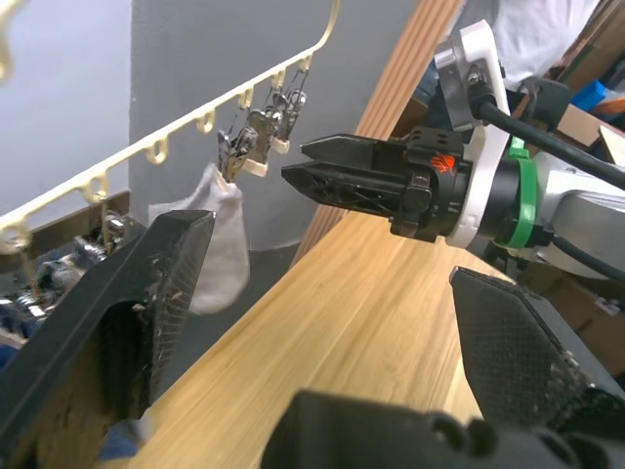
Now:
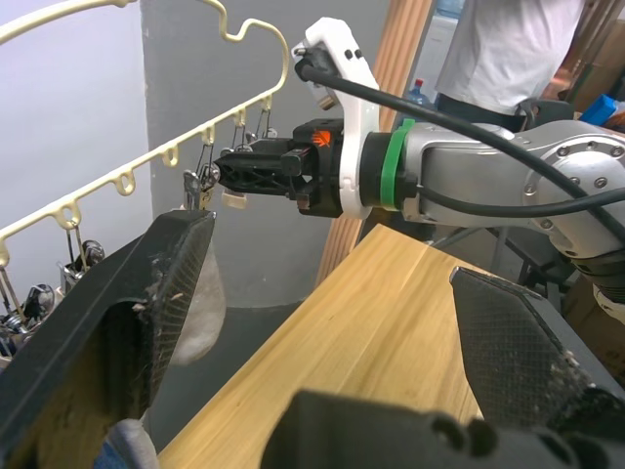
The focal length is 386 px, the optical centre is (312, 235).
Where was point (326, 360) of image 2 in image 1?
[313, 327]
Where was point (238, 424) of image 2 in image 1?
[226, 388]
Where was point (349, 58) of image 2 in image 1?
moved
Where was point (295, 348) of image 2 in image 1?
[283, 313]
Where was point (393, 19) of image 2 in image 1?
out of view
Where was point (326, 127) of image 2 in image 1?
moved
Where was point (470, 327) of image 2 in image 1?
on the gripper
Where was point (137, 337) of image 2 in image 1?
on the gripper
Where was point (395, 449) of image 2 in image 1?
on the gripper
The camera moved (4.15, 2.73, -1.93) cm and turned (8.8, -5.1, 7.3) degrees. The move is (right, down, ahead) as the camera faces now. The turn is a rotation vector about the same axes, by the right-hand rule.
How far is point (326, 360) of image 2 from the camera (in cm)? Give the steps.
Match in image 1: (313, 327)
Lens distortion: small
Corrected for the turn = (313, 327) rotated by (-8.8, 5.1, -7.3) degrees = (365, 390)
Shift in x = 365 - 326 = 39 px
Pixels from centre = 365 - 312 = 53 px
Depth = (focal length · move right - pixels from centre · move ahead) / shift = (386 · 4.15 - 53 · (-1.93)) / 39 = (1601.9 - (-102.29)) / 39 = 1704.19 / 39 = 43.7 cm
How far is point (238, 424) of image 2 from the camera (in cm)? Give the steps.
Match in image 1: (226, 388)
Lens distortion: small
Corrected for the turn = (226, 388) rotated by (-8.8, 5.1, -7.3) degrees = (281, 467)
Shift in x = 281 - 238 = 43 px
Pixels from centre = 281 - 312 = -31 px
Depth = (focal length · move right - pixels from centre · move ahead) / shift = (386 · 4.15 - (-31) · (-1.93)) / 43 = (1601.9 - 59.83) / 43 = 1542.07 / 43 = 35.9 cm
